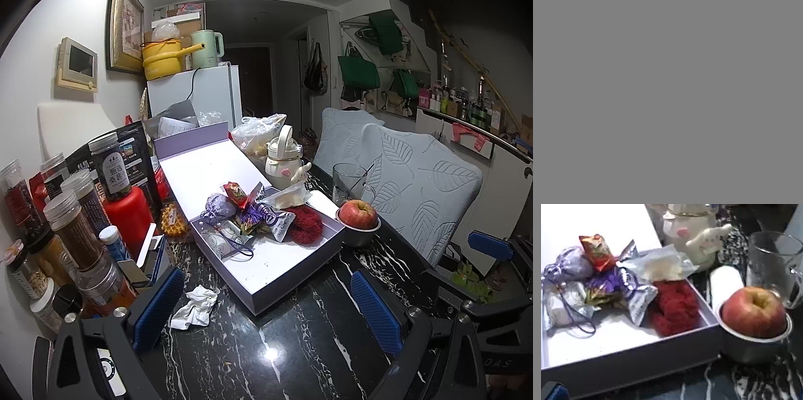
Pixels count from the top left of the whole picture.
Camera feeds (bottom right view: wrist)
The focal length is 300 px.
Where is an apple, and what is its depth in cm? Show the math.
Pixel: (754, 311)
Opposite edges: (721, 307), (786, 316)
Size in the image = sqrt((786 - 721)**2 + (316 - 307)**2) = 66 px
Actual size ~ 7.9 cm
Depth = focal length * actual size / size in the image = 300 * 7.9 / 66 = 35.9 cm
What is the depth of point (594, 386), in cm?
32.2
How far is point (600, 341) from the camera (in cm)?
40.3
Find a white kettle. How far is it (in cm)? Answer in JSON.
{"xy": [692, 219], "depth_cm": 49.3}
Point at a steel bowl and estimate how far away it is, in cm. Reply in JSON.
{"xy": [752, 348], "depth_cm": 33.7}
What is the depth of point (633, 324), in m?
0.432
